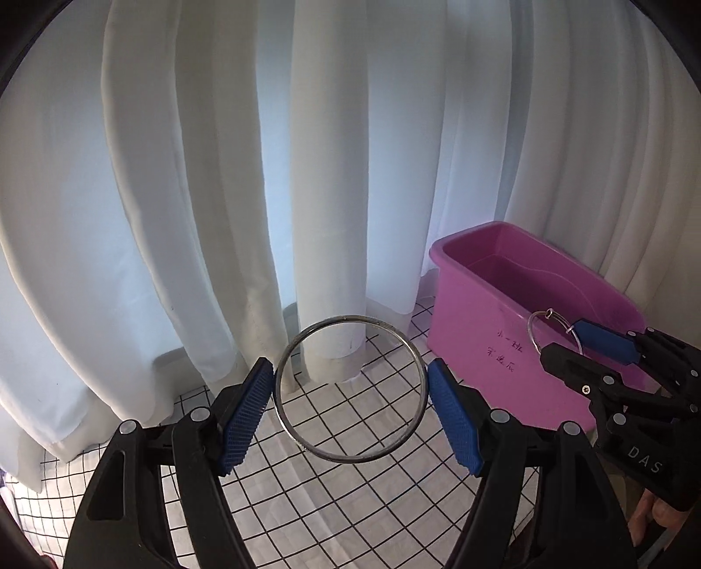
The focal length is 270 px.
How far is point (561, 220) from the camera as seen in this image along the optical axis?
15.98 inches

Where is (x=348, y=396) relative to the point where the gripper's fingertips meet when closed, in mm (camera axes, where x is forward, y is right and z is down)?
(242, -3, 118)

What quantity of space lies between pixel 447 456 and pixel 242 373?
306mm

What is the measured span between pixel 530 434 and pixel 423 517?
285 mm

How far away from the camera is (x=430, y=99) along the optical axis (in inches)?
8.79

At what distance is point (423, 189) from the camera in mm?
295

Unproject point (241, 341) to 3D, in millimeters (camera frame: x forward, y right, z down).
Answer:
(304, -133, 59)

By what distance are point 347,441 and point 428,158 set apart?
36.7 centimetres

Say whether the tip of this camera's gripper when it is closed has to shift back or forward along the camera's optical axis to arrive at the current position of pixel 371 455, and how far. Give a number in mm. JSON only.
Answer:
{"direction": "back", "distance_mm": 28}

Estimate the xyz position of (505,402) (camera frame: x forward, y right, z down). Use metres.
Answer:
(0.305, 0.215, 0.153)

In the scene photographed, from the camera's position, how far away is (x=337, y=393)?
14.88 inches

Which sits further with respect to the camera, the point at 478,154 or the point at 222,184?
the point at 478,154

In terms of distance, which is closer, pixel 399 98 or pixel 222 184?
pixel 222 184

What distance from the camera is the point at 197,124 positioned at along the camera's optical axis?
0.158 meters

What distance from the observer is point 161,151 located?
0.497ft

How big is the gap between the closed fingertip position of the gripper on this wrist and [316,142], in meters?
0.167

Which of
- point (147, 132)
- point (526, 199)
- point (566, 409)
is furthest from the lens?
point (526, 199)

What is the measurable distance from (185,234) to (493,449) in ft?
0.843

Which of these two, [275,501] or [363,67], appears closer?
[363,67]

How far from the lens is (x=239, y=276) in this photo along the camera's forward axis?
0.825 ft

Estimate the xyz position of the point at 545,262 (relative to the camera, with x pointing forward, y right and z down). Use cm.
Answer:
(38.6, 34.9, -5.4)

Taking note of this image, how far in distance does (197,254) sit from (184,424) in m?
0.202

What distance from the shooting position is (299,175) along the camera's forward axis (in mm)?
204

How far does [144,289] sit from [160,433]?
10.47 inches

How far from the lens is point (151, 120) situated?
12.8 centimetres

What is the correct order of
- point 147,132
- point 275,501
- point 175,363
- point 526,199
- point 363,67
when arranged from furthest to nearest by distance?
1. point 526,199
2. point 175,363
3. point 275,501
4. point 363,67
5. point 147,132

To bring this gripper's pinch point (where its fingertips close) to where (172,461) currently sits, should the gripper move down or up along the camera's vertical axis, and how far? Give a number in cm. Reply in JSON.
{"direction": "down", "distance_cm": 1.9}
